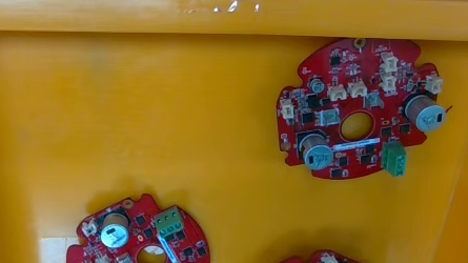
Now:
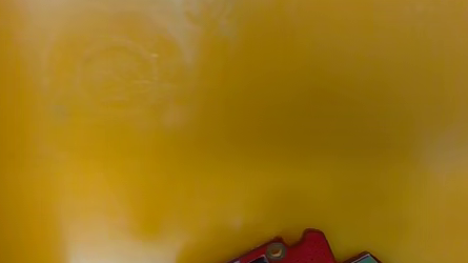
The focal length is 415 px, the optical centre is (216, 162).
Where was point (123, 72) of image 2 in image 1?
[51, 121]
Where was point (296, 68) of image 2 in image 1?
[131, 121]
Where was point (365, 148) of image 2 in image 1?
[168, 156]
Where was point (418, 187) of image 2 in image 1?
[196, 174]
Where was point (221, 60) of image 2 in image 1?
[96, 116]
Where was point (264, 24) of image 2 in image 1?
[114, 102]
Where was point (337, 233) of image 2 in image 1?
[160, 195]
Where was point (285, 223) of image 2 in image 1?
[134, 190]
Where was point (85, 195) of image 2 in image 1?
[36, 176]
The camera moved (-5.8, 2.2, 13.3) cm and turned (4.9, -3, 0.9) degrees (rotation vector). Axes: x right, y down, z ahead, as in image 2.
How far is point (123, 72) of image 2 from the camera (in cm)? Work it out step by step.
Match in image 1: (51, 121)
Lens distortion: small
With the camera's turn undone = (51, 121) rotated by (-4.9, 3, -0.9) degrees = (76, 159)
Shift in y = 159 − 72 = 87 px
Pixels from centre = 159 − 162 = -3 px
Depth = (focal length × move down − pixels from centre × move ahead) ÷ shift = (415 × 2.2 − (-3) × 13.3) ÷ 87 = (913 − (-39.9)) ÷ 87 = 952.9 ÷ 87 = 11.0 cm
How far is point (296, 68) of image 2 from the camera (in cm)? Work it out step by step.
Match in image 1: (131, 121)
Lens distortion: small
With the camera's turn undone = (131, 121) rotated by (-4.9, 3, -0.9) degrees = (153, 158)
Shift in x = 153 − 296 = -143 px
Pixels from centre = 153 − 216 = -63 px
Depth = (focal length × move right − pixels from centre × move ahead) ÷ shift = (415 × (-5.8) − (-63) × 13.3) ÷ (-143) = (-2407 − (-837.9)) ÷ (-143) = -1569.1 ÷ (-143) = 11.0 cm
